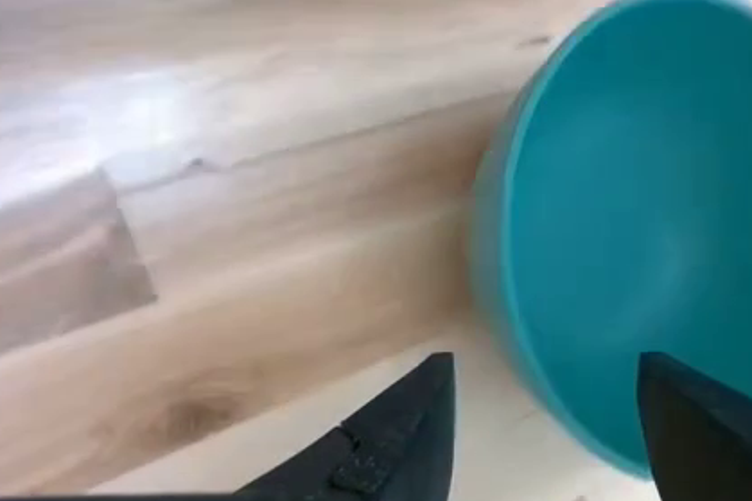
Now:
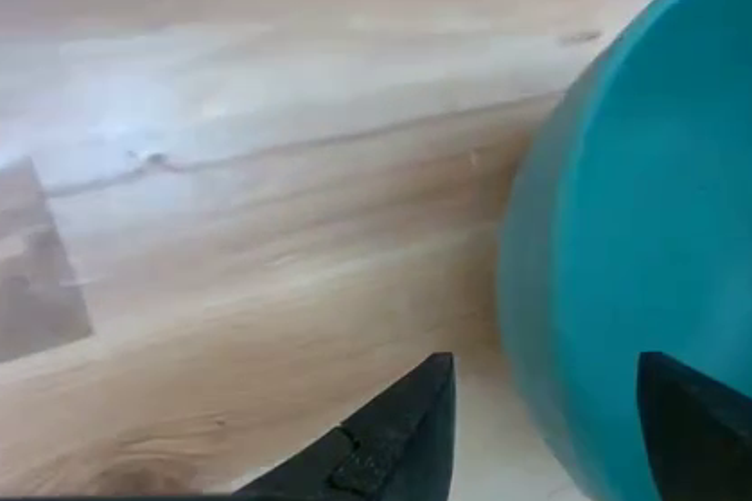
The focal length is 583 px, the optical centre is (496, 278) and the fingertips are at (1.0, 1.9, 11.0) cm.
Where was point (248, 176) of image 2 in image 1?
[268, 172]
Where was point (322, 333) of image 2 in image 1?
[333, 295]
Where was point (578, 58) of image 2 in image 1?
[531, 61]
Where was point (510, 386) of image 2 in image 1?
[484, 334]
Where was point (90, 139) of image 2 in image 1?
[146, 149]
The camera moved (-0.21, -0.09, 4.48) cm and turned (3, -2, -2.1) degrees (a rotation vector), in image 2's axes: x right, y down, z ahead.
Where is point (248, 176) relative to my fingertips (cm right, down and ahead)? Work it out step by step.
In image 1: (268, 172)
Lens distortion: small
Corrected for the turn = (268, 172) rotated by (-3, 2, 2.1) degrees = (296, 197)
Disparity in x = 296 - 248 = 48 px
Pixels from centre = 296 - 496 = -200 px
Depth = (focal length * move right - pixels from centre * move ahead) / disparity = (583 * (-0.21) - (-200) * 4.48) / 48 = (-122.43 - (-896)) / 48 = 773.57 / 48 = 16.1 cm
Right of the camera = (x - centre x) * depth / focal length = (248 - 496) * 16.1 / 583 = -6.8 cm
Down from the camera = (y - centre y) * depth / focal length = (176 - 278) * 16.1 / 583 = -2.8 cm
Offset = (right, down, depth) - fingertips = (-6.8, -2.8, 16.1) - (1.0, 1.9, 11.0) = (-7.8, -4.7, 5.1) cm
Between the fingers? no
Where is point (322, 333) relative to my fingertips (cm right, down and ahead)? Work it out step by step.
In image 1: (333, 295)
Lens distortion: small
Corrected for the turn = (333, 295) rotated by (-3, 2, 2.1) degrees = (353, 320)
Disparity in x = 353 - 322 = 31 px
Pixels from centre = 353 - 496 = -143 px
Depth = (focal length * move right - pixels from centre * move ahead) / disparity = (583 * (-0.21) - (-143) * 4.48) / 31 = (-122.43 - (-640.64)) / 31 = 518.21 / 31 = 16.7 cm
Right of the camera = (x - centre x) * depth / focal length = (322 - 496) * 16.7 / 583 = -5.0 cm
Down from the camera = (y - centre y) * depth / focal length = (333 - 278) * 16.7 / 583 = 1.6 cm
Offset = (right, down, depth) - fingertips = (-5.0, 1.6, 16.7) - (1.0, 1.9, 11.0) = (-6.0, -0.3, 5.7) cm
Between the fingers? no
